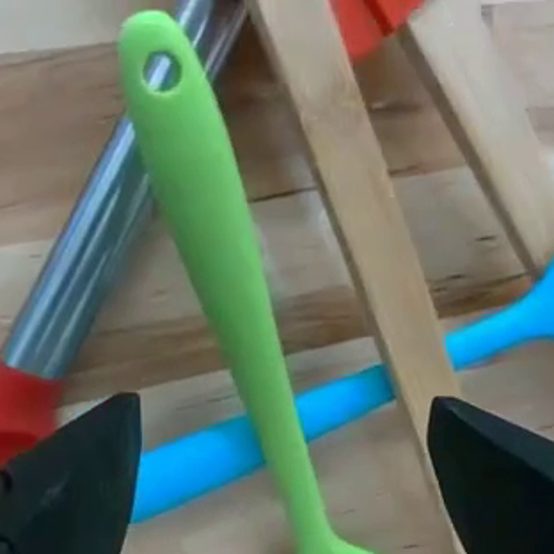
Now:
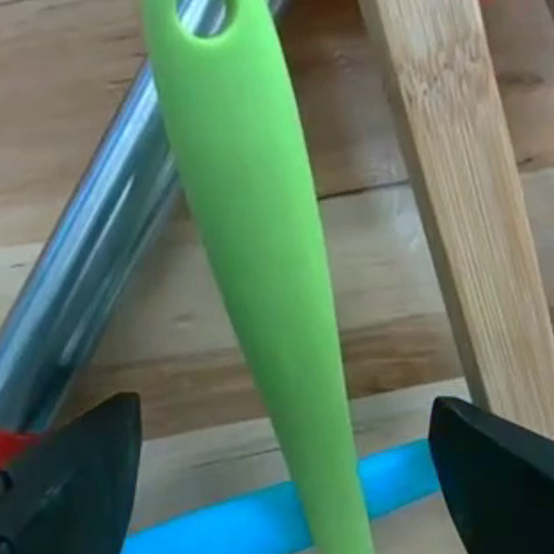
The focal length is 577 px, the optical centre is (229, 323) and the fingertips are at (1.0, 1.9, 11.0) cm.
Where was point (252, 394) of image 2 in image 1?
[215, 350]
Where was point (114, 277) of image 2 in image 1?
[107, 264]
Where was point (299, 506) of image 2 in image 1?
[254, 435]
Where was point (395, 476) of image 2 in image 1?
[323, 406]
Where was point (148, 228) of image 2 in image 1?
[132, 226]
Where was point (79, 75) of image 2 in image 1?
[77, 114]
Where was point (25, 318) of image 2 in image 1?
[43, 296]
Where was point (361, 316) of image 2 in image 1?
[299, 288]
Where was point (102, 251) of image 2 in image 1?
[98, 244]
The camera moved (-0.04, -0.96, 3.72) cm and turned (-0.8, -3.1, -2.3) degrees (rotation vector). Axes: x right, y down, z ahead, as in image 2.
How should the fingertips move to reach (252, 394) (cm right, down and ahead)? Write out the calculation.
Match in image 1: (215, 350)
Lens distortion: small
Corrected for the turn = (215, 350) rotated by (0.8, 3.1, 2.3) degrees = (245, 342)
Disparity in y = 342 − 394 = -52 px
Pixels from centre = 342 − 323 = 19 px
Depth = (focal length × move down − pixels from centre × move ahead) ÷ disparity = (577 × (-0.96) − 19 × 3.72) ÷ (-52) = (-553.92 − 70.68) ÷ (-52) = -624.6 ÷ (-52) = 12.0 cm
Right of the camera = (x − centre x) × depth ÷ focal length = (252 − 229) × 12.0 ÷ 577 = 0.5 cm
Down from the camera = (y − centre y) × depth ÷ focal length = (394 − 323) × 12.0 ÷ 577 = 1.5 cm
From the fingertips = (right, down, depth) − fingertips = (0.5, 1.5, 12.0) − (1.0, 1.9, 11.0) = (-0.5, -0.4, 1.0) cm
Between the fingers? maybe
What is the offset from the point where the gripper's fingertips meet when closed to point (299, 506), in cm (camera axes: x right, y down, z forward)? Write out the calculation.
Match in image 1: (254, 435)
Lens distortion: small
Corrected for the turn = (254, 435) rotated by (0.8, 3.1, 2.3) degrees = (281, 429)
Disparity in y = 429 − 506 = -77 px
Pixels from centre = 429 − 323 = 106 px
Depth = (focal length × move down − pixels from centre × move ahead) ÷ disparity = (577 × (-0.96) − 106 × 3.72) ÷ (-77) = (-553.92 − 394.32) ÷ (-77) = -948.24 ÷ (-77) = 12.3 cm
Right of the camera = (x − centre x) × depth ÷ focal length = (299 − 229) × 12.3 ÷ 577 = 1.5 cm
Down from the camera = (y − centre y) × depth ÷ focal length = (506 − 323) × 12.3 ÷ 577 = 3.9 cm
From the fingertips = (right, down, depth) − fingertips = (1.5, 3.9, 12.3) − (1.0, 1.9, 11.0) = (0.5, 2.0, 1.3) cm
Between the fingers? no
